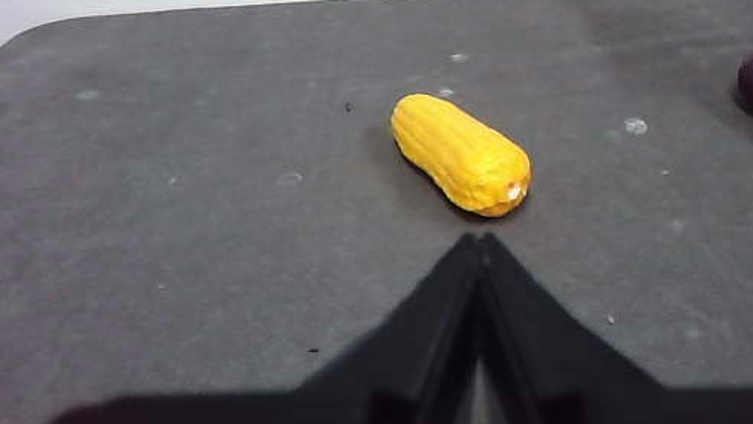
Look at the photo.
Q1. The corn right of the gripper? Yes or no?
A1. no

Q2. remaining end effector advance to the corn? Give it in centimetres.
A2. 24.5 centimetres

